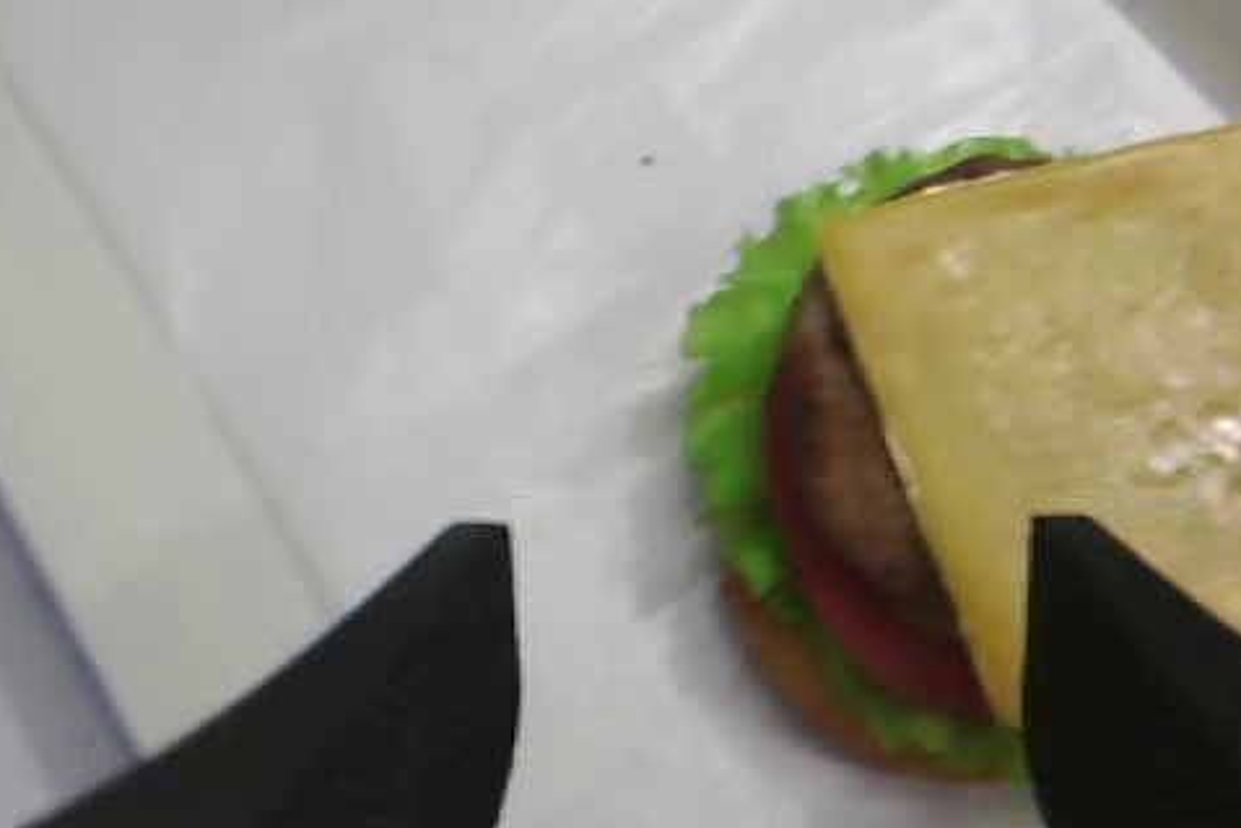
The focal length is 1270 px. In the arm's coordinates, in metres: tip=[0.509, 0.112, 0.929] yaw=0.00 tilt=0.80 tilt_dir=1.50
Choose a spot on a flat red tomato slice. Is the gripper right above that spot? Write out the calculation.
Flat red tomato slice: at (839, 595)
Going straight down, the gripper lands at: (721, 733)
Error right in the image ≈ 0.017 m
Error up in the image ≈ 0.016 m
Image right, in the arm's axes = (cos(yaw), sin(yaw)) = (cos(0.00), sin(0.00)) = (1.000, 0.000)
Image up, in the arm's axes = (-sin(yaw), cos(yaw)) = (0.000, 1.000)
Move = error right × image right + error up × image up = 0.017 × (1.000, 0.000) + 0.016 × (0.000, 1.000) = (0.017, 0.016) m
Goal = tip + move = (0.509, 0.112) + (0.017, 0.016) = (0.526, 0.128) m
Length of the move = √(0.017² + 0.016²) = 0.023 m
Lined up (within 0.02 m)? 0.023 ≥ 0.02, so no
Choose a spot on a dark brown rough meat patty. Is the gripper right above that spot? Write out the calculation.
Dark brown rough meat patty: at (847, 455)
Going straight down, the gripper lands at: (721, 733)
Error right in the image ≈ 0.017 m
Error up in the image ≈ 0.035 m
Image right, in the arm's axes = (cos(yaw), sin(yaw)) = (cos(0.00), sin(0.00)) = (1.000, 0.000)
Image up, in the arm's axes = (-sin(yaw), cos(yaw)) = (0.000, 1.000)
Move = error right × image right + error up × image up = 0.017 × (1.000, 0.000) + 0.035 × (0.000, 1.000) = (0.017, 0.035) m
Goal = tip + move = (0.509, 0.112) + (0.017, 0.035) = (0.526, 0.147) m
Length of the move = √(0.017² + 0.035²) = 0.039 m
Lined up (within 0.02 m)? 0.039 ≥ 0.02, so no
